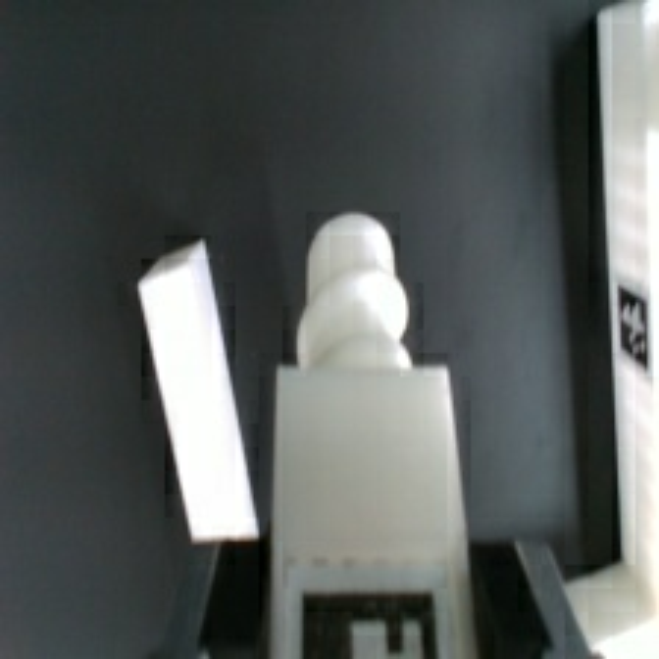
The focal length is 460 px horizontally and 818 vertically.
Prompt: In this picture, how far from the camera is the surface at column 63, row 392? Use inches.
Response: Around 8.7 inches.

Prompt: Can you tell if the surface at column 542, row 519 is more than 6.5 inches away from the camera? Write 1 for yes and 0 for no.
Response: 1

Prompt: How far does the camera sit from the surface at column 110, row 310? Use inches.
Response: Around 8.5 inches.

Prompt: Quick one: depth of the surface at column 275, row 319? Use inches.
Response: Around 8.7 inches.

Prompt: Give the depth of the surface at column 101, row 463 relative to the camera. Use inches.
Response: Around 9.0 inches.

